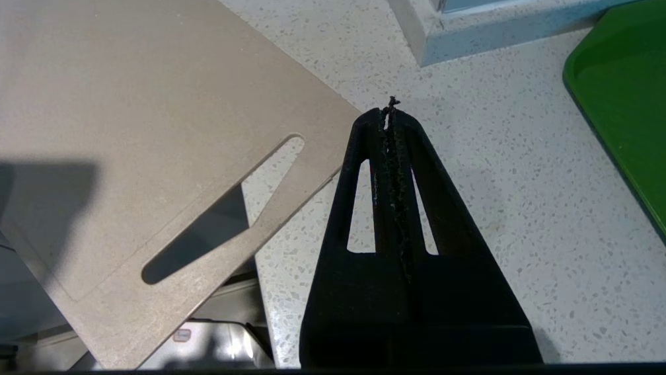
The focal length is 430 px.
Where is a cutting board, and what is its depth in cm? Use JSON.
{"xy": [119, 116], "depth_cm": 34.5}
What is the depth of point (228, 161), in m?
0.327
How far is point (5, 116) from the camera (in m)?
0.346
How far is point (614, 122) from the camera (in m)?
0.345
